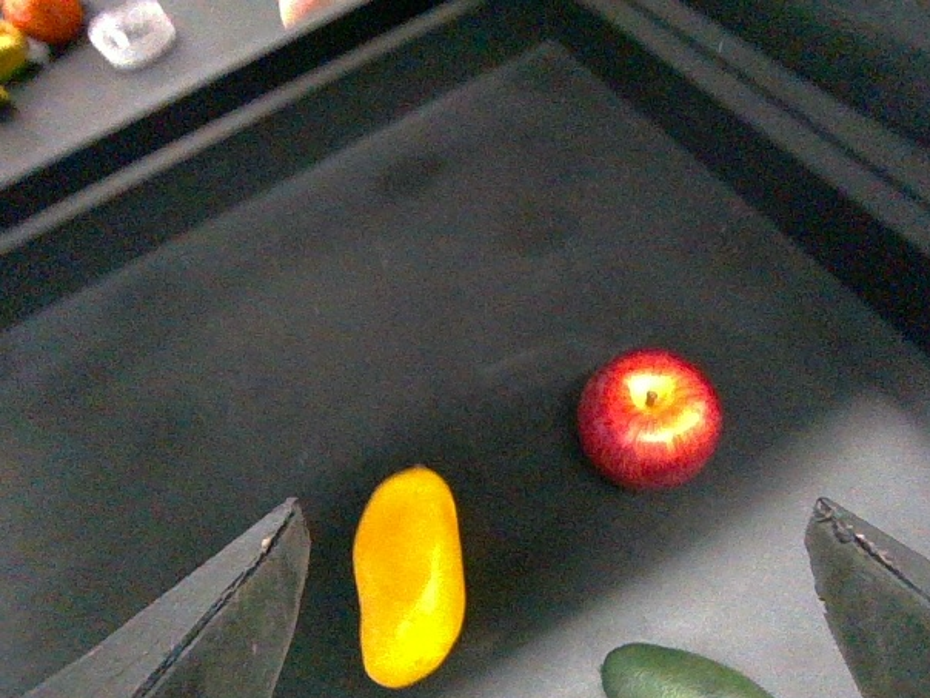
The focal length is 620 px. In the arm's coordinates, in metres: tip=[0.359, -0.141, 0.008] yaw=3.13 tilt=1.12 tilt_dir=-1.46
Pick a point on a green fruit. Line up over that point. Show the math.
Green fruit: at (695, 695)
Where the gripper would land: (624, 686)
Gap right in the image ≈ 0.032 m
Gap up in the image ≈ -0.006 m
Image right, in the arm's axes = (cos(yaw), sin(yaw)) = (cos(3.13), sin(3.13)) = (-1.000, 0.012)
Image up, in the arm's axes = (-sin(yaw), cos(yaw)) = (-0.012, -1.000)
Move = gap right * image right + gap up * image up = 0.032 * (-1.000, 0.012) + (-0.006) * (-0.012, -1.000) = (-0.032, 0.006) m
Target = tip + move = (0.359, -0.141) + (-0.032, 0.006) = (0.327, -0.135) m
Length of the move = sqrt((-0.032)^2 + 0.006^2) = 0.033 m
Lined up before moving (within 0.02 m)? 0.033 >= 0.02, so no
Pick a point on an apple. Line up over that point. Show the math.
Apple: at (650, 419)
Where the gripper would land: (624, 686)
Gap right in the image ≈ 0.029 m
Gap up in the image ≈ 0.125 m
Image right, in the arm's axes = (cos(yaw), sin(yaw)) = (cos(3.13), sin(3.13)) = (-1.000, 0.012)
Image up, in the arm's axes = (-sin(yaw), cos(yaw)) = (-0.012, -1.000)
Move = gap right * image right + gap up * image up = 0.029 * (-1.000, 0.012) + 0.125 * (-0.012, -1.000) = (-0.031, -0.125) m
Target = tip + move = (0.359, -0.141) + (-0.031, -0.125) = (0.328, -0.266) m
Length of the move = sqrt((-0.031)^2 + (-0.125)^2) = 0.129 m
Lined up before moving (within 0.02 m)? 0.129 >= 0.02, so no
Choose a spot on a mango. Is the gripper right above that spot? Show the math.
Mango: at (408, 577)
Where the gripper would land: (624, 686)
Gap right in the image ≈ -0.109 m
Gap up in the image ≈ 0.054 m
Image right, in the arm's axes = (cos(yaw), sin(yaw)) = (cos(3.13), sin(3.13)) = (-1.000, 0.012)
Image up, in the arm's axes = (-sin(yaw), cos(yaw)) = (-0.012, -1.000)
Move = gap right * image right + gap up * image up = -0.109 * (-1.000, 0.012) + 0.054 * (-0.012, -1.000) = (0.108, -0.055) m
Target = tip + move = (0.359, -0.141) + (0.108, -0.055) = (0.467, -0.196) m
Length of the move = sqrt(0.108^2 + (-0.055)^2) = 0.121 m
Lined up (within 0.02 m)? 0.121 >= 0.02, so no
